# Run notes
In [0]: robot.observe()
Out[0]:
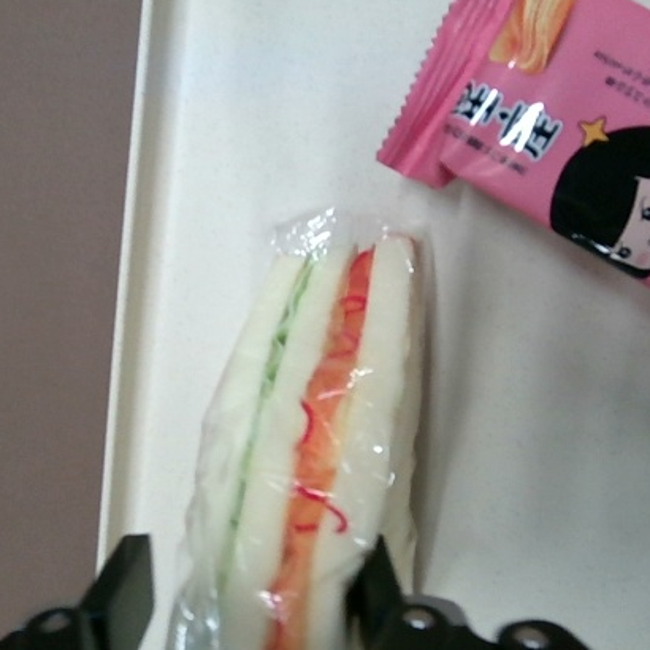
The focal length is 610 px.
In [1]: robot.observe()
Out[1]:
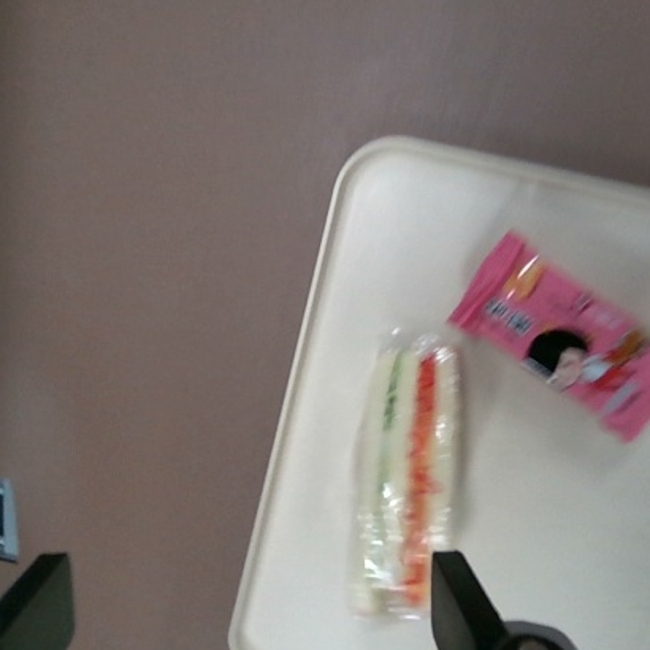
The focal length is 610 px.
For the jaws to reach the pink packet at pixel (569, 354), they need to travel 15 centimetres right, 3 centimetres up and 16 centimetres forward.
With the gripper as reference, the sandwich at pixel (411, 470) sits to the right.
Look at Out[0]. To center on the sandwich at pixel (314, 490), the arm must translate right.
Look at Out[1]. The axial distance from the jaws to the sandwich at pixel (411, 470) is 16 centimetres.
